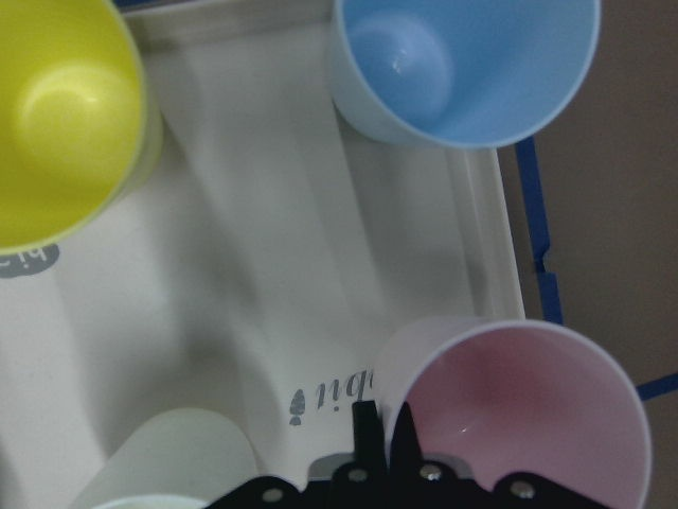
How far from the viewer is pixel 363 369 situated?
0.23 meters

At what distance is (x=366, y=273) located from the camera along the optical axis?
22.7cm

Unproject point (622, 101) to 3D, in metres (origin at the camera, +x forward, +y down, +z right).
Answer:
(0.242, -0.077, 0.139)

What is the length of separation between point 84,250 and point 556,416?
0.644ft

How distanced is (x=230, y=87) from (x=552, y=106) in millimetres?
127

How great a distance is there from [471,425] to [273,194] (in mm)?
132

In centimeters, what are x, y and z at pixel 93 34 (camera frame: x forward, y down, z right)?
(17.1, -7.8, -8.7)

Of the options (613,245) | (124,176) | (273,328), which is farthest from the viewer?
(613,245)

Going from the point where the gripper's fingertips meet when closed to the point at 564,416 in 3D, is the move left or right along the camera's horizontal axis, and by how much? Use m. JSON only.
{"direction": "right", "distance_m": 0.066}

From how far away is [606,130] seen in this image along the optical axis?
0.24 meters

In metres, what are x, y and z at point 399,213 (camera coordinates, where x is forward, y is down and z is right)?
(0.226, -0.020, 0.027)

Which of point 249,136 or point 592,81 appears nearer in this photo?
point 249,136

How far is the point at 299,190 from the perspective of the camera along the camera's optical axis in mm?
216

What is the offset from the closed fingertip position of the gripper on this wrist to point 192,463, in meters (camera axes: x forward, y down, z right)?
(0.008, 0.014, -0.064)

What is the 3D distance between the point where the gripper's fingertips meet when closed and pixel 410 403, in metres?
0.05

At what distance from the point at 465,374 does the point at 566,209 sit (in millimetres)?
99

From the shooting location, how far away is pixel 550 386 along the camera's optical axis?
0.580 feet

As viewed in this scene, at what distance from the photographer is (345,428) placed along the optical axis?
235mm

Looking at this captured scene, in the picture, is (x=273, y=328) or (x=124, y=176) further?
(x=273, y=328)

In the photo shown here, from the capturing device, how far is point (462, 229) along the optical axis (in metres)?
0.23

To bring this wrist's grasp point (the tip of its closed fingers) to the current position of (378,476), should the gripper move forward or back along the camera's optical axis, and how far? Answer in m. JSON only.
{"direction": "back", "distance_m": 0.046}

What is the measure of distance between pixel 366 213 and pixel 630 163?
0.14 m

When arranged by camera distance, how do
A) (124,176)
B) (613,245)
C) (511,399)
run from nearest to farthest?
(124,176) < (511,399) < (613,245)

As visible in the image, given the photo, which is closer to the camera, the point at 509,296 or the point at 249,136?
the point at 249,136

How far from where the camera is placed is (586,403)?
16.4cm

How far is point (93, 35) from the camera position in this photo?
0.17m

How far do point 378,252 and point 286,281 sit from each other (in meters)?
0.04
